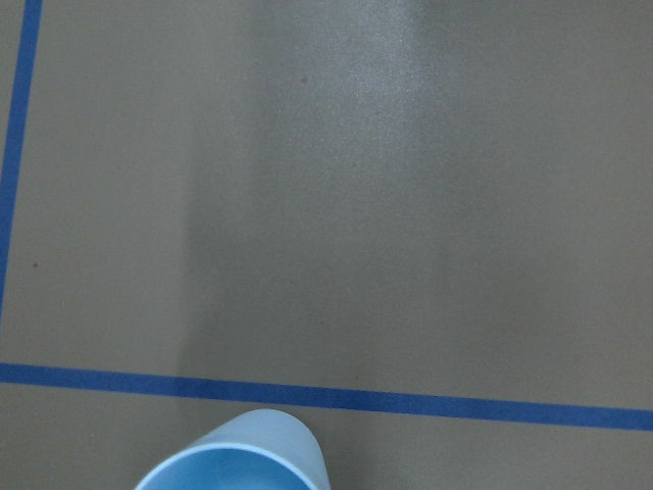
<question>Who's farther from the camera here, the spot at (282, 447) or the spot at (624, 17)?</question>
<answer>The spot at (624, 17)</answer>
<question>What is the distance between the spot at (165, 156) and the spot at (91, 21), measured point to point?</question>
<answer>8.8 cm</answer>
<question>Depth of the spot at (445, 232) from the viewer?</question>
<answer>24.2 cm</answer>
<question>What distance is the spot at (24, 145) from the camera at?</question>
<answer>25.4 cm</answer>
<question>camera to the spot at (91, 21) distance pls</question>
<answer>25.8 cm</answer>
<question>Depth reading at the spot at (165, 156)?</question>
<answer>25.1 cm</answer>
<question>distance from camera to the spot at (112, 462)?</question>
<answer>23.9 cm</answer>
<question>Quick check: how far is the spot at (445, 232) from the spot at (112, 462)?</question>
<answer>20.7 cm</answer>
